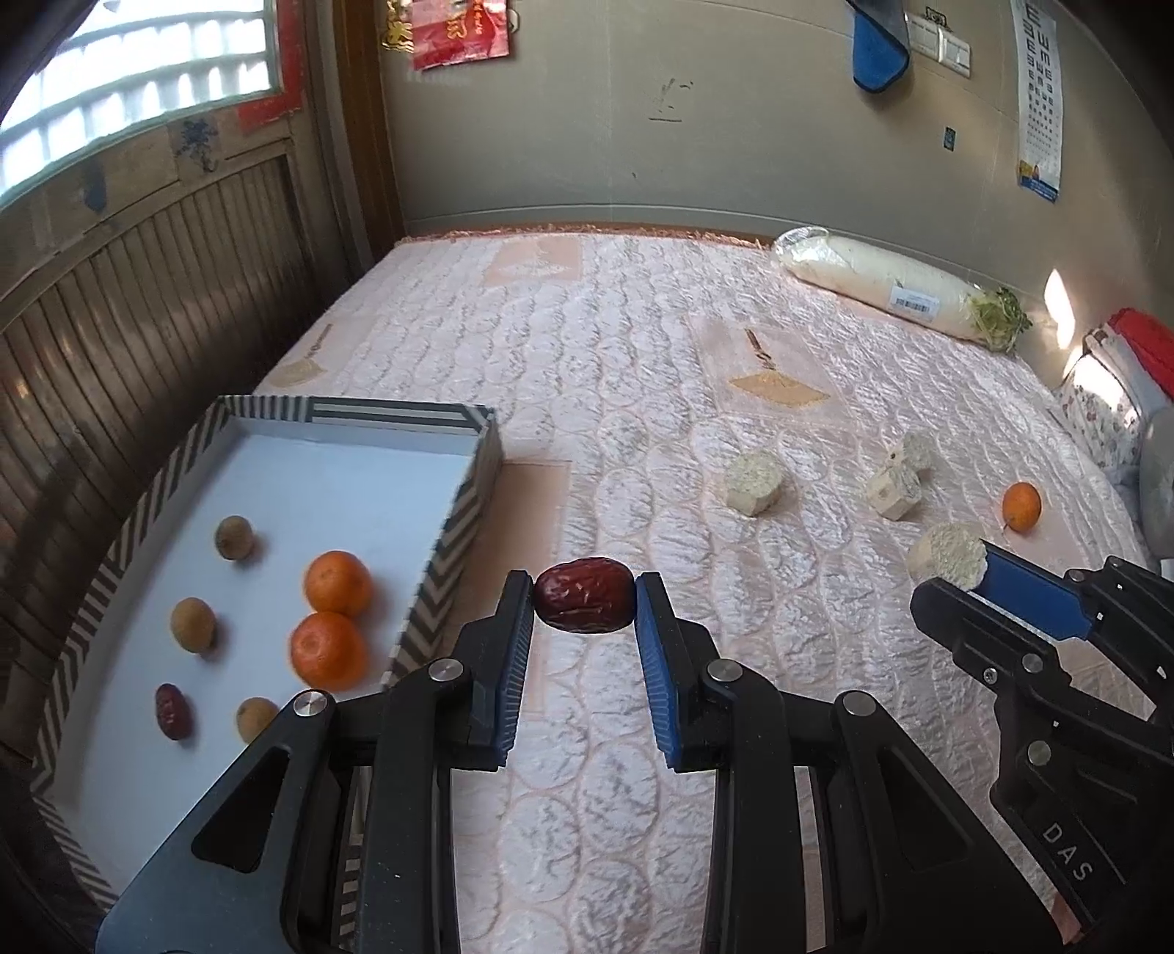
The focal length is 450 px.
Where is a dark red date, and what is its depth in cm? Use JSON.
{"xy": [585, 604], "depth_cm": 11.3}
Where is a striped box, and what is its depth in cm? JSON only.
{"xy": [447, 544], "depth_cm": 17.6}
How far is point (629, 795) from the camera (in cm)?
13.4
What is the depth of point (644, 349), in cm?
32.5
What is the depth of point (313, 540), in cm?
20.9
